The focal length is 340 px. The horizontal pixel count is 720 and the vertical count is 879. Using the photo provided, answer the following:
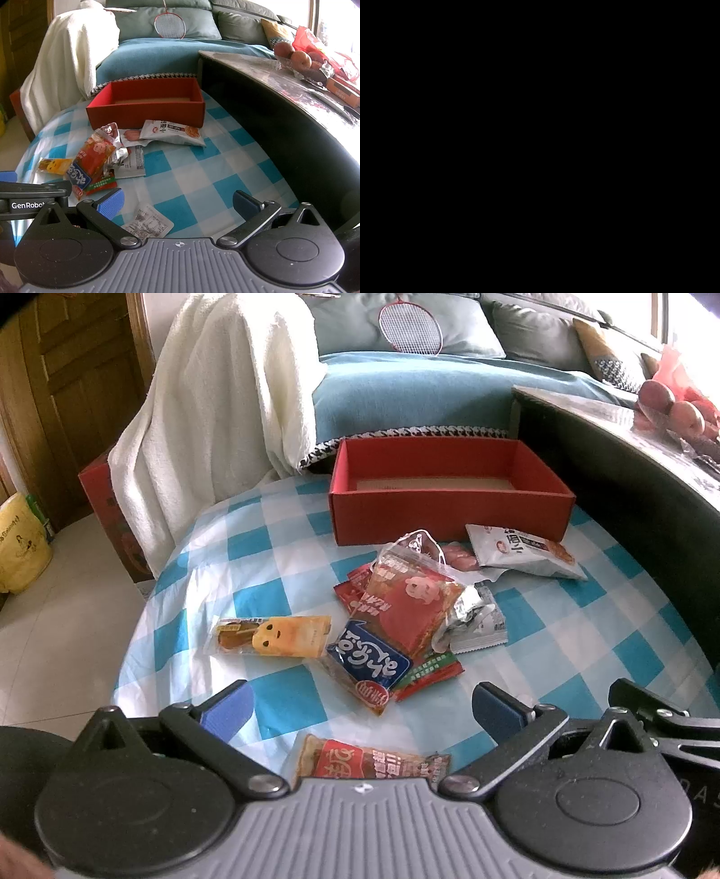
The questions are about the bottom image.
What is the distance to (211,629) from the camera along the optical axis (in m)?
0.300

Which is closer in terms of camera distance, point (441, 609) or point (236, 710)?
point (236, 710)

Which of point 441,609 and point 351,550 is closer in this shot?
point 441,609

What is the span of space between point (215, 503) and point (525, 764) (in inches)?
21.80

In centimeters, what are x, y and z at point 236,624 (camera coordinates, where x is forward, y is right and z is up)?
(29.5, -11.6, -1.8)

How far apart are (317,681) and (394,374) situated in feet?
1.550

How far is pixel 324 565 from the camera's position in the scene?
35.6cm

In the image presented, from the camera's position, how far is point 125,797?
0.147ft

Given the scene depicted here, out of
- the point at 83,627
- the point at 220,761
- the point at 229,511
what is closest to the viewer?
the point at 220,761

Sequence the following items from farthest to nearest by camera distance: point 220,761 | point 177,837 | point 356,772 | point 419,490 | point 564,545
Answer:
point 564,545, point 419,490, point 356,772, point 220,761, point 177,837

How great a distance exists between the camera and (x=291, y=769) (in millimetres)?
222

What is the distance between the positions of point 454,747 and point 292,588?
214 mm

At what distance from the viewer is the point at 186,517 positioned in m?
0.487

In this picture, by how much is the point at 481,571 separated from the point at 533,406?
0.353 m

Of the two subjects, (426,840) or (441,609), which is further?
(441,609)

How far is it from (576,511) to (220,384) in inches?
21.32

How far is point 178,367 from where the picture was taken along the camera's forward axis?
33.9 cm

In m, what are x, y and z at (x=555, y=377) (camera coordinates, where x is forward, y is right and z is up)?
(0.564, 0.461, 0.542)

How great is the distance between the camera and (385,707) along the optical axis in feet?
0.820

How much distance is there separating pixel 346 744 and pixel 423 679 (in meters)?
0.078

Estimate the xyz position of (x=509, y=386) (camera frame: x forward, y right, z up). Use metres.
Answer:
(0.456, 0.260, 0.384)

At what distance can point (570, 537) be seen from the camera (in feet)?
1.215

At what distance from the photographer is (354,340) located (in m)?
0.737
